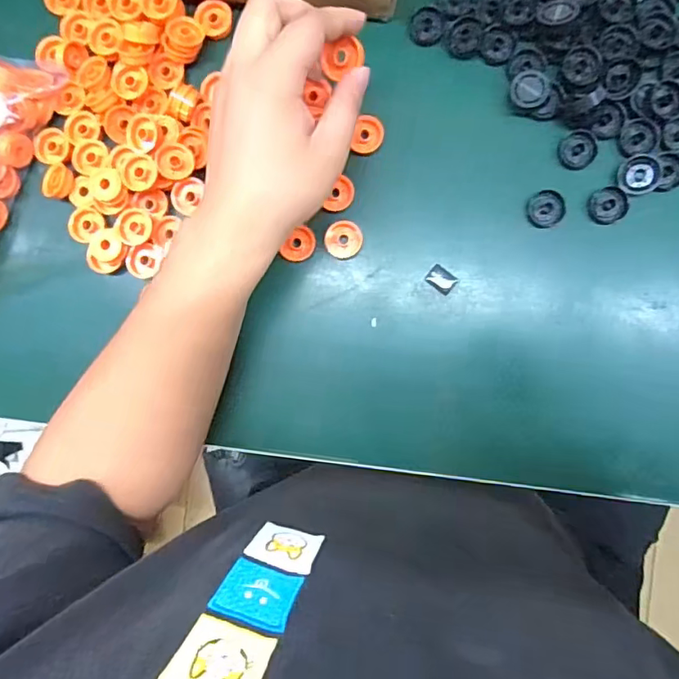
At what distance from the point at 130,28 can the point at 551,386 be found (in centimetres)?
38.4

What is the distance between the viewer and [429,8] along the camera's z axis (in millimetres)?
368

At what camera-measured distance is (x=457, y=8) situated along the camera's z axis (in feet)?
1.204

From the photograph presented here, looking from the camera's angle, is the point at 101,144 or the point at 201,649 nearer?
the point at 201,649

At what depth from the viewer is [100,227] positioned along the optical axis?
383 mm

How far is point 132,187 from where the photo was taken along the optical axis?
36.6cm

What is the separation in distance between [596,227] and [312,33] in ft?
0.776

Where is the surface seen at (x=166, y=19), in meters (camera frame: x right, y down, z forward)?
(-0.121, -0.223, 0.362)

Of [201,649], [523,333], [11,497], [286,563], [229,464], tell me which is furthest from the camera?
[229,464]

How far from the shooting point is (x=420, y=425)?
37.5cm

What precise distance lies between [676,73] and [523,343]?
21.4cm

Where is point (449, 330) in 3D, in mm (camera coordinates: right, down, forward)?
(79, -7, 376)

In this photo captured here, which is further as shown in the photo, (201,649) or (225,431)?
(225,431)

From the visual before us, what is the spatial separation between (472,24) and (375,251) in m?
0.171

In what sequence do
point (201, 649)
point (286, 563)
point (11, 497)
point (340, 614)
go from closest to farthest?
1. point (201, 649)
2. point (340, 614)
3. point (286, 563)
4. point (11, 497)

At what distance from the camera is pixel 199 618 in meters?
0.228

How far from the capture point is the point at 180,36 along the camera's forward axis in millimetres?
367

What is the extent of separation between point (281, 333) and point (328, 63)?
18.0 centimetres

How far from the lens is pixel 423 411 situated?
0.376 meters

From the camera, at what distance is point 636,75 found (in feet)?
1.162

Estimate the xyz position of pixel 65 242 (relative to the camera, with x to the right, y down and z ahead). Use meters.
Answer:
(-0.209, -0.074, 0.396)

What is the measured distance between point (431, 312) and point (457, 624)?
0.200m
